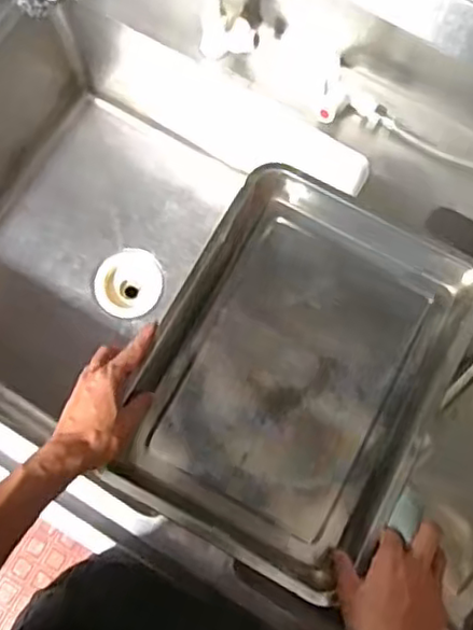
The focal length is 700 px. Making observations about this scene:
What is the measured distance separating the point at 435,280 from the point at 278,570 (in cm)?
34.7

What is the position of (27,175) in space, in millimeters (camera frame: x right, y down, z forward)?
(-343, -230, 1129)

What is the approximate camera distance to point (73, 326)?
3.561 feet

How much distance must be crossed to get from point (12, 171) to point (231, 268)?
0.499 meters

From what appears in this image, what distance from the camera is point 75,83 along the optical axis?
1.121 metres

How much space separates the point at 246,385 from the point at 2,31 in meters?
0.560

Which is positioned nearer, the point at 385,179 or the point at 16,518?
the point at 16,518

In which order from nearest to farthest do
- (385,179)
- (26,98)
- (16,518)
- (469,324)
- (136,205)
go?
(16,518)
(469,324)
(385,179)
(26,98)
(136,205)

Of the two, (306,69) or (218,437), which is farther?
(306,69)

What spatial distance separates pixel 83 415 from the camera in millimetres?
656

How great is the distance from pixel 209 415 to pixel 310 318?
6.02 inches

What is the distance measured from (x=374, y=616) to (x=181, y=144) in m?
0.835

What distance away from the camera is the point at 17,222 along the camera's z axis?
3.656 ft

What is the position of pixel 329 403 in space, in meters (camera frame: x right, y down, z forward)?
(0.100, 0.095, 0.763)

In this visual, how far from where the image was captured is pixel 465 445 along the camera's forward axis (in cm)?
107.0

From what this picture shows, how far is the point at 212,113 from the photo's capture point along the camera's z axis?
1.198 m

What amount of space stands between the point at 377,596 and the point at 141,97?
0.894m

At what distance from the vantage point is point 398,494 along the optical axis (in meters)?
0.704

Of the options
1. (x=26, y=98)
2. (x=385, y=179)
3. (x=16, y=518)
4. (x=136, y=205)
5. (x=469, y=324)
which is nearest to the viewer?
(x=16, y=518)

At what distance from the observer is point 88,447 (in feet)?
2.082

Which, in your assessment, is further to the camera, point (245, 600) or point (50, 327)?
point (50, 327)

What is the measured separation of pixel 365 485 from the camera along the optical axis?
0.748 metres

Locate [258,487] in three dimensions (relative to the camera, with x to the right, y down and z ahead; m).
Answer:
(0.022, 0.180, 0.743)
